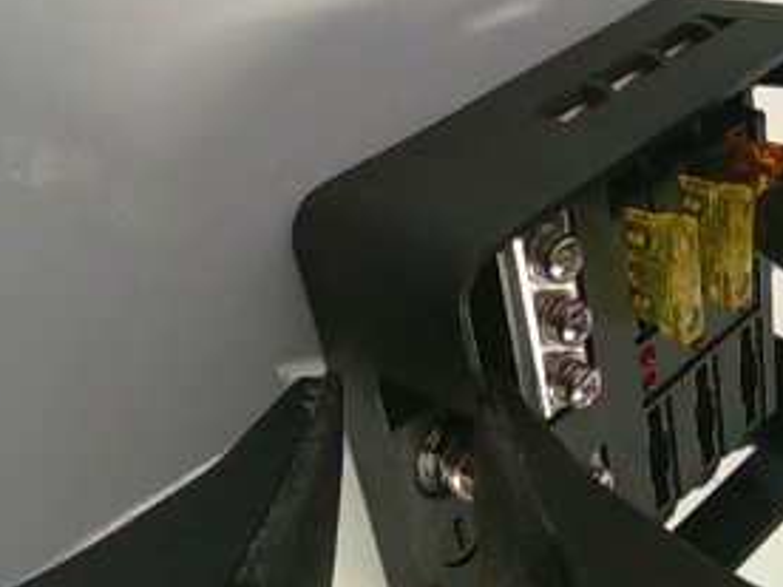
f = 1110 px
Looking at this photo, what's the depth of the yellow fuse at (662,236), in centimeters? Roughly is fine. 15
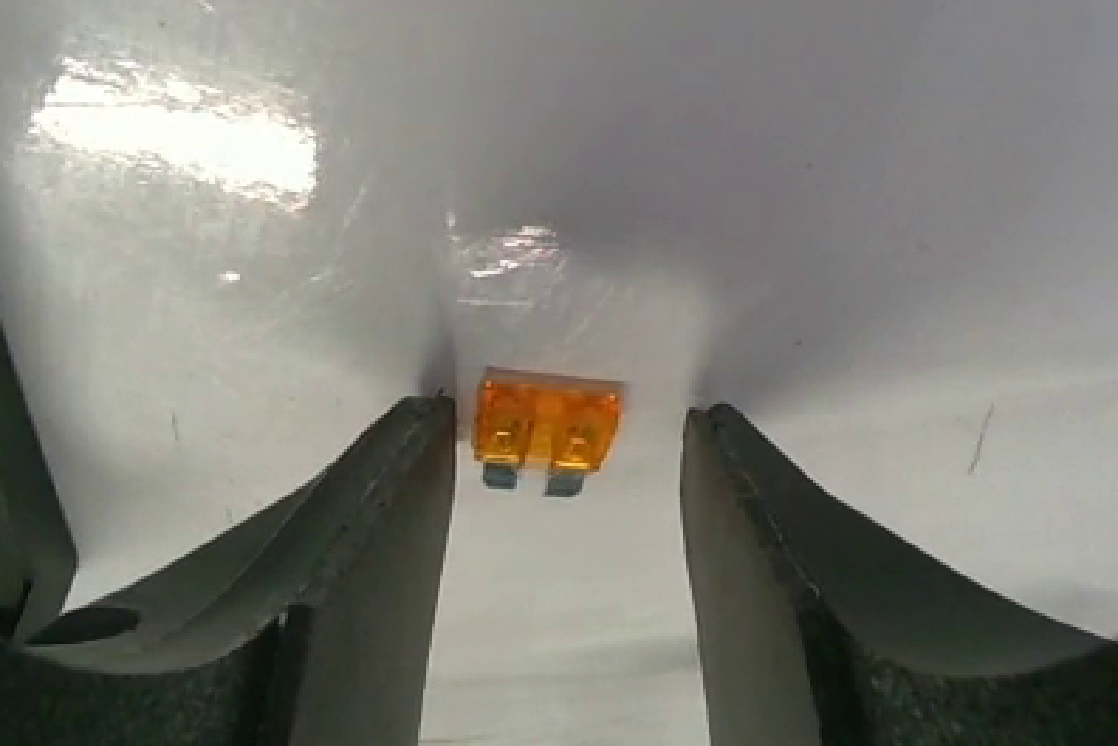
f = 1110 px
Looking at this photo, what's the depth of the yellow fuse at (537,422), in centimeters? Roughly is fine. 15
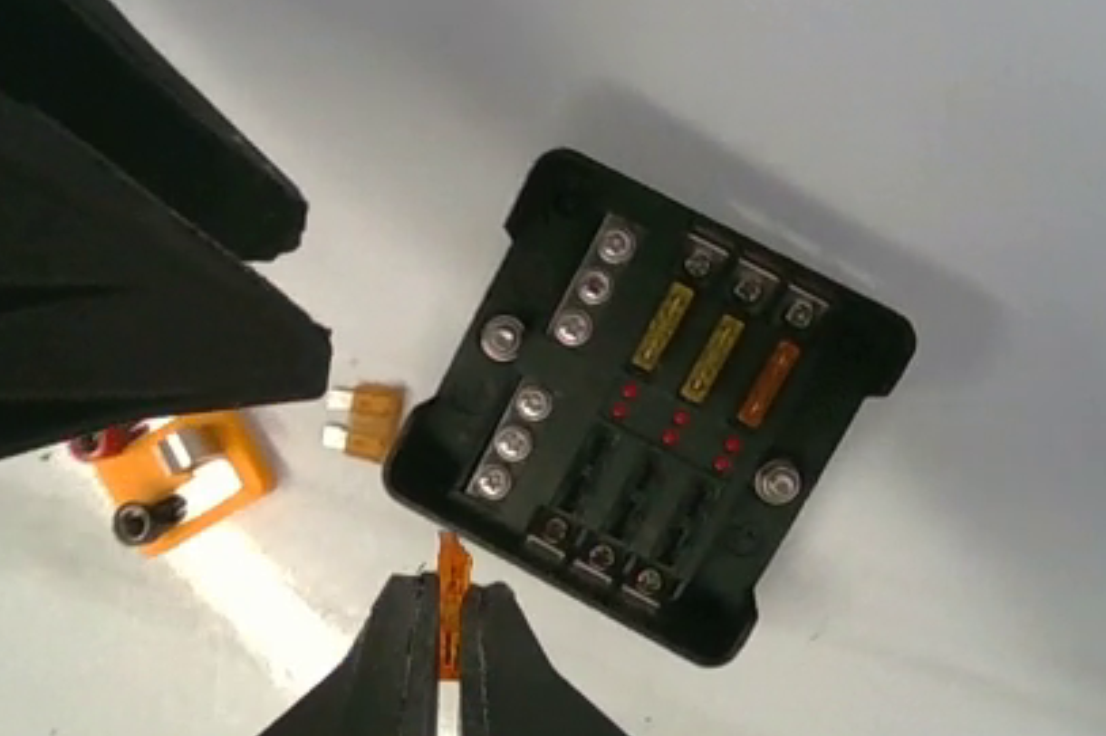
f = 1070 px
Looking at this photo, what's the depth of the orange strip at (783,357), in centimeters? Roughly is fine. 22
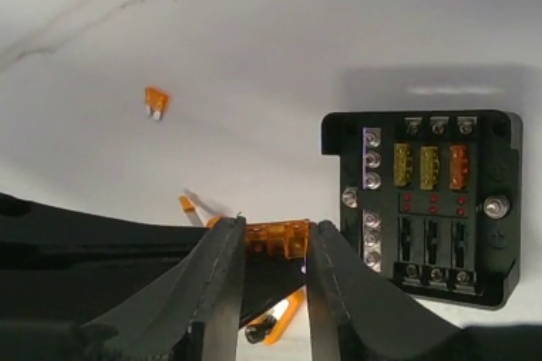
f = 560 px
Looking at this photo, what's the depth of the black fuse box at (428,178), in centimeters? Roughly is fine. 25
